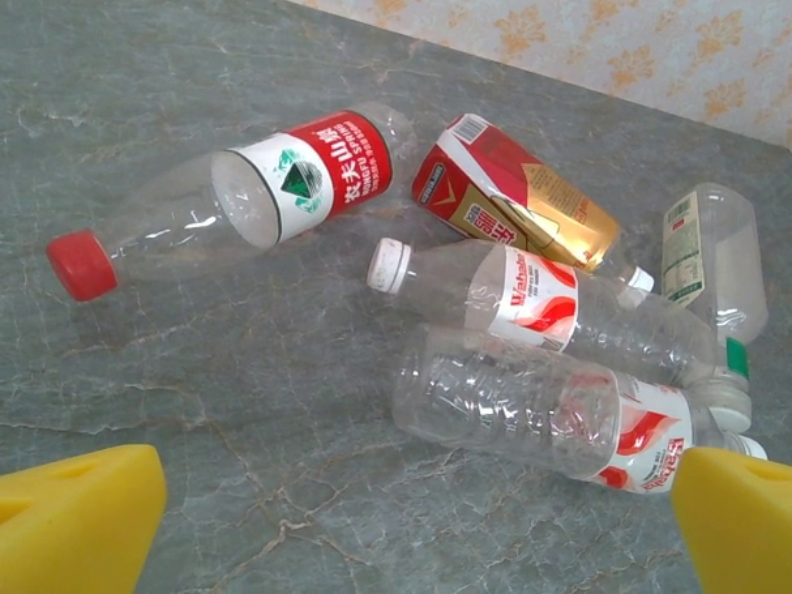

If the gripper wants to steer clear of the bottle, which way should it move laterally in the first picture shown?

right

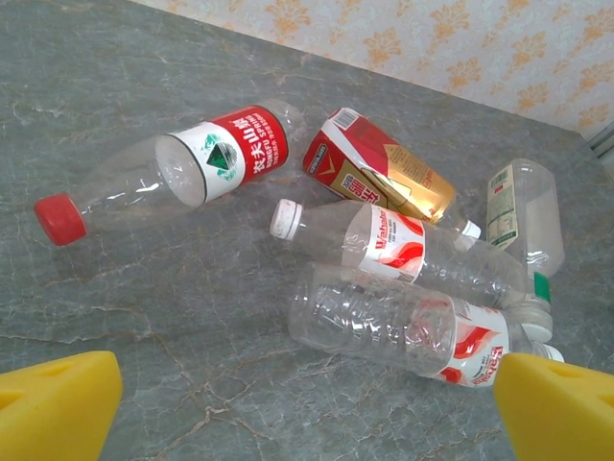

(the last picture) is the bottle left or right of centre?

left

